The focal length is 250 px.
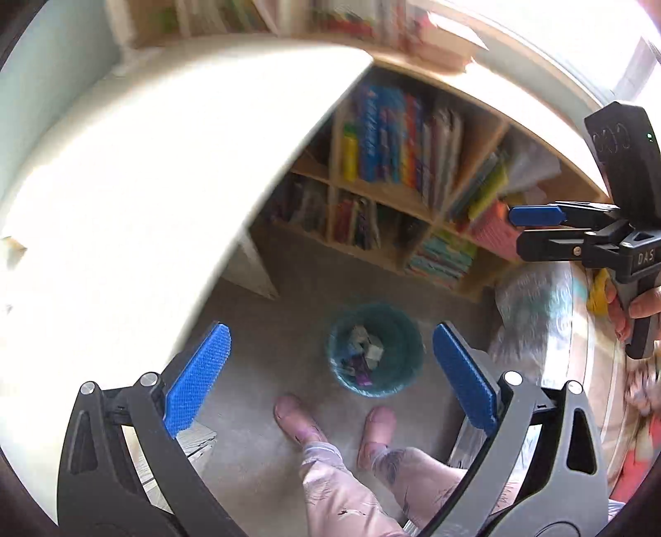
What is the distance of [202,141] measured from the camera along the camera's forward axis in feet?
0.630

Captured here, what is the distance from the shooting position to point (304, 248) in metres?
0.982

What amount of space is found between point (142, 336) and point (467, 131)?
63.1cm

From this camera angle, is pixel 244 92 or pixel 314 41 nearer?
pixel 244 92

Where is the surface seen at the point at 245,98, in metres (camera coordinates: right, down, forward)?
(-0.091, -0.169, 0.220)

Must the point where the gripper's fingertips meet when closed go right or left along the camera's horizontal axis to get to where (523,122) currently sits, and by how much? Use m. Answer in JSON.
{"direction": "right", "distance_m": 0.319}

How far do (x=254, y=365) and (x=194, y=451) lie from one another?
1.251 feet

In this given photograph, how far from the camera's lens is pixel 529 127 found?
287 millimetres

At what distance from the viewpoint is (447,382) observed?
2.658 ft

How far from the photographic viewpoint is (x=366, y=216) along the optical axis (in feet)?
2.686

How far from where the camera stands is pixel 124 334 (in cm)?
12.5

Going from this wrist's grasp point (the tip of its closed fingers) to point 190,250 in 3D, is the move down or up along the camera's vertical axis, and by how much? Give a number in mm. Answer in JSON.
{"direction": "up", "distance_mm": 40}

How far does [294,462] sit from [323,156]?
0.993 m

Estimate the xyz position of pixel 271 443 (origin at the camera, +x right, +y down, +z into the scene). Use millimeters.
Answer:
(-209, 642, 695)

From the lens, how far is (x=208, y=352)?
8.7 cm

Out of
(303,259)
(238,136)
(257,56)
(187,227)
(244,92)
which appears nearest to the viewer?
(187,227)

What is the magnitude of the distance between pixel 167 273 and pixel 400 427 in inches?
35.98

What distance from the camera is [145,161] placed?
18.2cm

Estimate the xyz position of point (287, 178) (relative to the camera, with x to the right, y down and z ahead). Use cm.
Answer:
(-13.6, -24.6, 75.2)

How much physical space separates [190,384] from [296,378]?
81.8 centimetres

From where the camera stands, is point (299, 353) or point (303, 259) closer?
point (299, 353)

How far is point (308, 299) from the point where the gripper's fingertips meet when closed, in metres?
0.791

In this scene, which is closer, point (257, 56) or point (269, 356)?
point (257, 56)

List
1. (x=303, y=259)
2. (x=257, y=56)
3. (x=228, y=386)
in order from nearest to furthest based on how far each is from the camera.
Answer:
(x=257, y=56) → (x=228, y=386) → (x=303, y=259)

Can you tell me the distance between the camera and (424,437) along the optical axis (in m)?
0.723

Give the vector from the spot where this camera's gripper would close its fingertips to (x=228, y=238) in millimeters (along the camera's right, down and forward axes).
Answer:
(-68, -48, 29)

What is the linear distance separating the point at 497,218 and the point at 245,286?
0.798 m
